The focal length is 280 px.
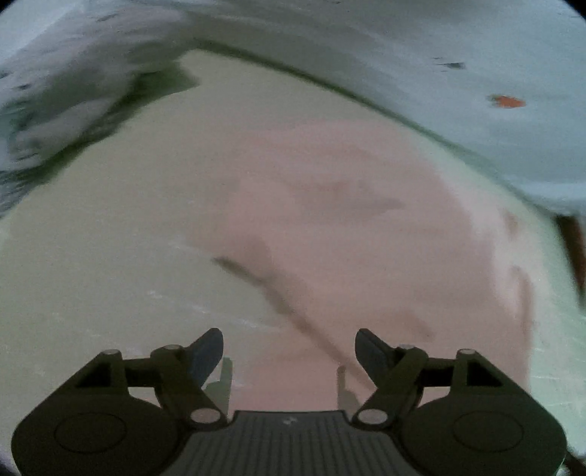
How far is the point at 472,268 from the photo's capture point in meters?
0.31

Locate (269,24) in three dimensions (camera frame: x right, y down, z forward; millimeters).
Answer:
(-38, -361, 371)

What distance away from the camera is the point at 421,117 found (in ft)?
1.51

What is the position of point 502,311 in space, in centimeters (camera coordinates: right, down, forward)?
(28.5, 9.3, 29.5)

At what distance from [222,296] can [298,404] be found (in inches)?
3.88

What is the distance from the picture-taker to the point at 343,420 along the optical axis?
0.05 metres

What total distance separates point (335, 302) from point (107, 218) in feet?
0.70

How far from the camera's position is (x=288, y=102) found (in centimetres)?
39.2

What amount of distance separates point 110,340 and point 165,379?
13.2cm

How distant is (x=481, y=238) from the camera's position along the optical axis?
1.178 feet

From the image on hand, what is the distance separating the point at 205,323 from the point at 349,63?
0.46m

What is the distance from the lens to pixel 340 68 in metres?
0.42

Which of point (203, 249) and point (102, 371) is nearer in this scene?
point (102, 371)

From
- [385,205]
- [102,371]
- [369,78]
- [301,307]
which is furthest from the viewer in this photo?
[369,78]

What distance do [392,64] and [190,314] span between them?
1.536ft

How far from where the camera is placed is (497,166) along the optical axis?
50.5 centimetres

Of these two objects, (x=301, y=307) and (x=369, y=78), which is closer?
(x=301, y=307)

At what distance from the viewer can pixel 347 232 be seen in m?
0.28

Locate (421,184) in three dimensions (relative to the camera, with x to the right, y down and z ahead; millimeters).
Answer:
(184, -80, 370)

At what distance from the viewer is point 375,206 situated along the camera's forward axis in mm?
311

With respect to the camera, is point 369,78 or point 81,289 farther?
point 369,78

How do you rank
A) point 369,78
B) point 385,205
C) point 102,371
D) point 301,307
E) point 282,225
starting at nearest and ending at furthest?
point 102,371, point 301,307, point 282,225, point 385,205, point 369,78

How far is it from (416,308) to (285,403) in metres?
0.16
